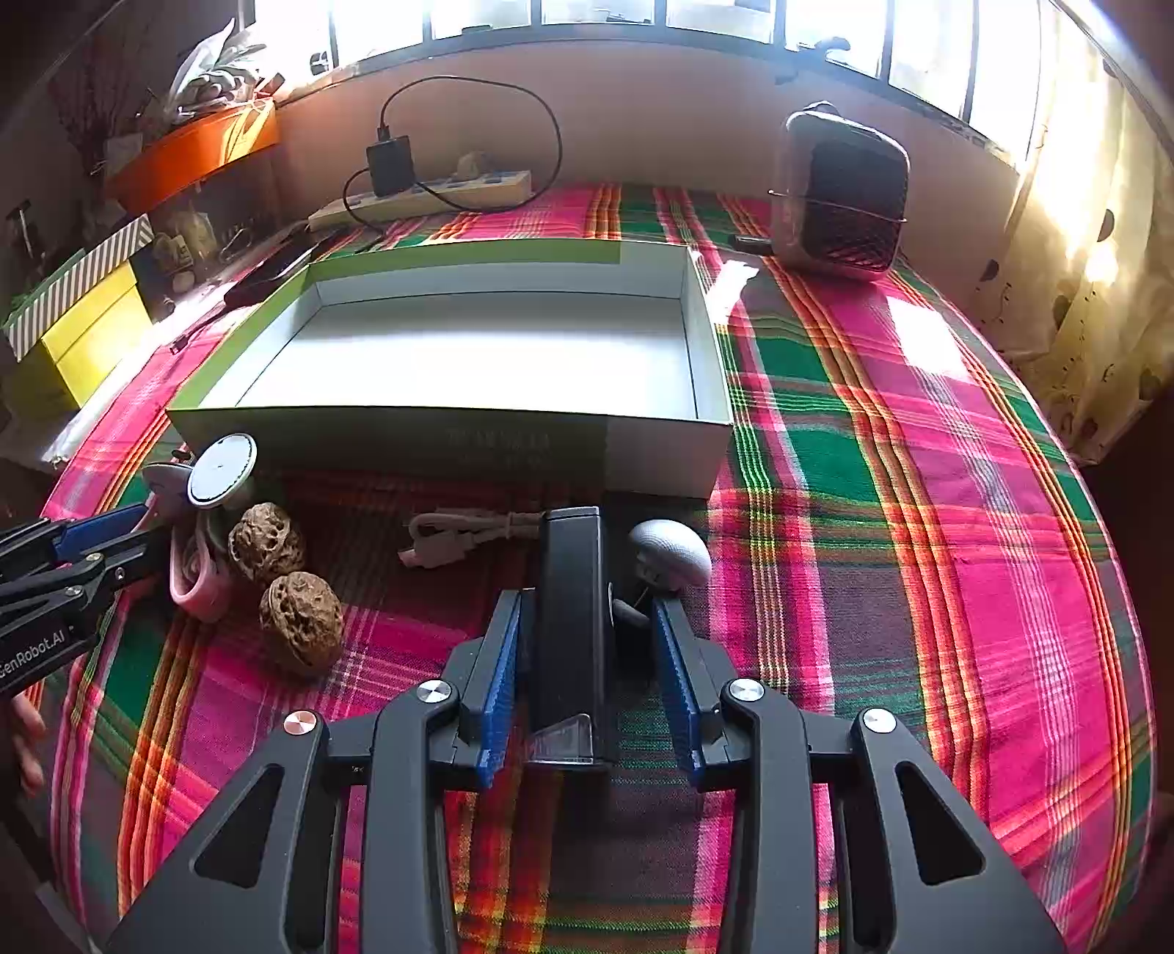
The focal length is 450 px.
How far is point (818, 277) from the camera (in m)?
0.287
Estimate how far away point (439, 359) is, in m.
0.204
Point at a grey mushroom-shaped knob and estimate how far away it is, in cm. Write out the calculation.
Location: (674, 561)
Opposite edges: (663, 519), (679, 591)
Apparent span = √((679 - 663)² + (591 - 519)²) = 74 px
True span ≈ 2.0 cm
Depth = focal length · true span / apparent span = 450 · 2.0 / 74 = 12.2 cm
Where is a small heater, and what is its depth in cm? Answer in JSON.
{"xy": [837, 216], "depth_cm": 24.2}
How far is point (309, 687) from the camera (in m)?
0.109
